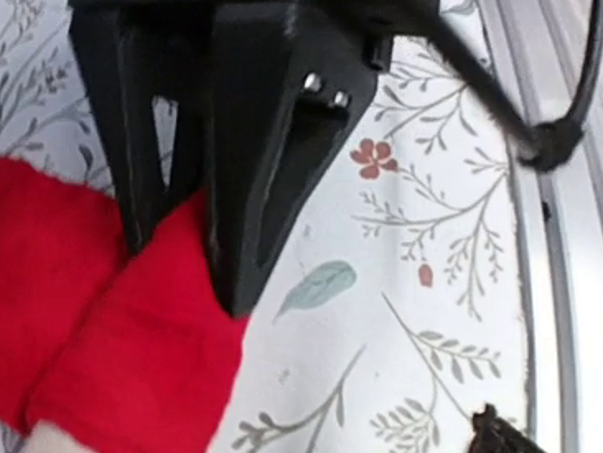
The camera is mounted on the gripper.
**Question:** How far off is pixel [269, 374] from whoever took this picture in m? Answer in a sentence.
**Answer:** I'd say 0.164m.

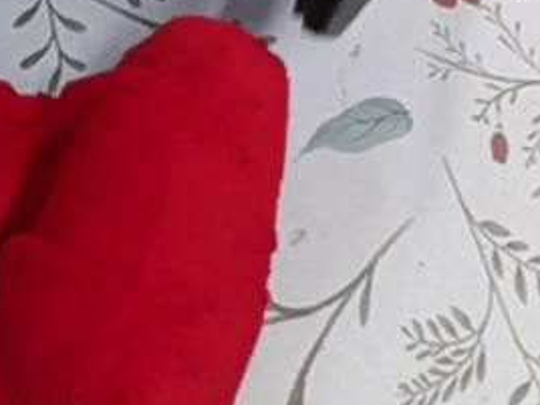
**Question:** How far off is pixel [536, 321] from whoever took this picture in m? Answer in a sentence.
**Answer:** I'd say 0.153m.

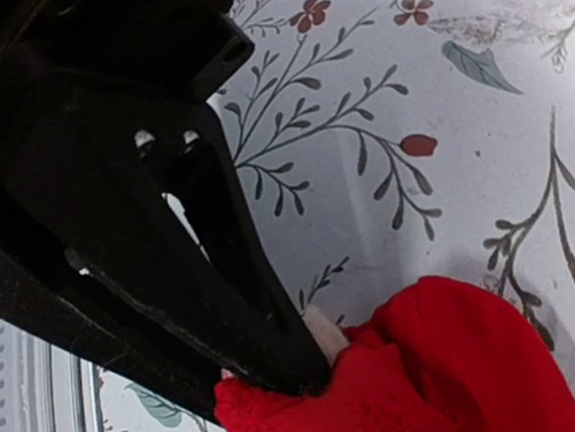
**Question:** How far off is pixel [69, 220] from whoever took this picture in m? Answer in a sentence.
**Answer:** I'd say 0.070m.

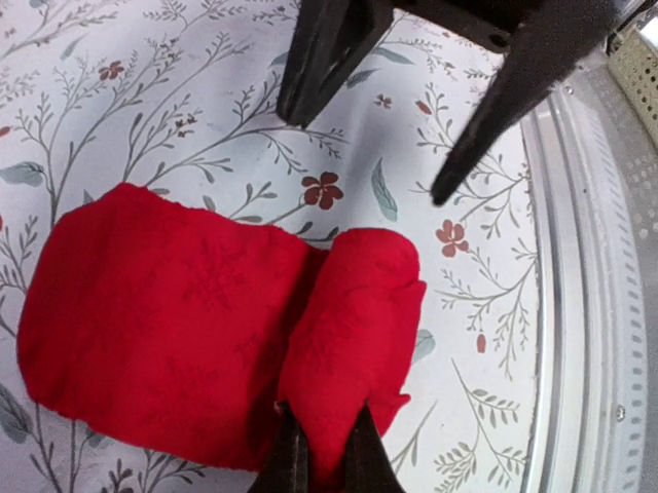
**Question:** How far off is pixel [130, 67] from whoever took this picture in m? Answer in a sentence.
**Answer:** I'd say 0.142m.

